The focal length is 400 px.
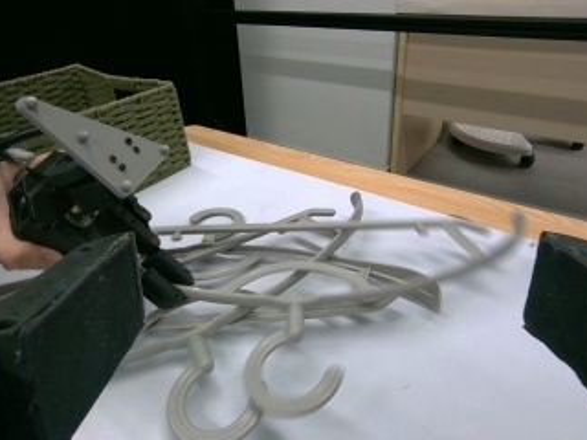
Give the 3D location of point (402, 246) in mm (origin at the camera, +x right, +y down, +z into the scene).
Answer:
(110, 27, 400)

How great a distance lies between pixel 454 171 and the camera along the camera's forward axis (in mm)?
1730

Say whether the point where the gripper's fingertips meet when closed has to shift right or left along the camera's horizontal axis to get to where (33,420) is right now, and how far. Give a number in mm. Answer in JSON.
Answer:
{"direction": "left", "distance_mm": 47}

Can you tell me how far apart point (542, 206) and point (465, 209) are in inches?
48.04

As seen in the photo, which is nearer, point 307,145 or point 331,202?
point 331,202

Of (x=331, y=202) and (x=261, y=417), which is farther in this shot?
(x=331, y=202)

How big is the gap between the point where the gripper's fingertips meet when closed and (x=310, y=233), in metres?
0.317

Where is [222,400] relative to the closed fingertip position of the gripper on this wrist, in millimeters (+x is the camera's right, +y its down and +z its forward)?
(-58, 118, 161)

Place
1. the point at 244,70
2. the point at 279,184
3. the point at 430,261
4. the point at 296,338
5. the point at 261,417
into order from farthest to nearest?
the point at 244,70 > the point at 279,184 > the point at 430,261 > the point at 296,338 > the point at 261,417

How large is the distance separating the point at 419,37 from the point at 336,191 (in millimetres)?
1091

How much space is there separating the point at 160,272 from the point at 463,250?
28.2 cm

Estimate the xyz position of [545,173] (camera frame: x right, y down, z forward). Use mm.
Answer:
(1065, -198, 1663)

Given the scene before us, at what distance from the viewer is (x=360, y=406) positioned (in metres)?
0.264

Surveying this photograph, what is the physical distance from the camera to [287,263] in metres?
0.382

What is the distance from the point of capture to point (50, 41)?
1.099 m

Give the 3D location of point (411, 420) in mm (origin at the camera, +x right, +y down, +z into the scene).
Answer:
(76, 129, 254)

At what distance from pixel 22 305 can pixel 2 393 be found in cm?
1.3

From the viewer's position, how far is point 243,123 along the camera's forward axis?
171.4 centimetres

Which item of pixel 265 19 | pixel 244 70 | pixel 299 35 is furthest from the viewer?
pixel 244 70

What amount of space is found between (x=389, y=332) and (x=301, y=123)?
59.29 inches

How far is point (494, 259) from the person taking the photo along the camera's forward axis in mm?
372

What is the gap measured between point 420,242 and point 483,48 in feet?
3.676

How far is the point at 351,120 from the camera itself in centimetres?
160.1

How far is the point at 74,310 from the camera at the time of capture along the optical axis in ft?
0.218

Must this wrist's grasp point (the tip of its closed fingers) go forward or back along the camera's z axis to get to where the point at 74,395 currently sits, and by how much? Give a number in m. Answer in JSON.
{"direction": "back", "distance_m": 0.045}

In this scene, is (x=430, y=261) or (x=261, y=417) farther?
(x=430, y=261)

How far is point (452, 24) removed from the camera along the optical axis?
101.5cm
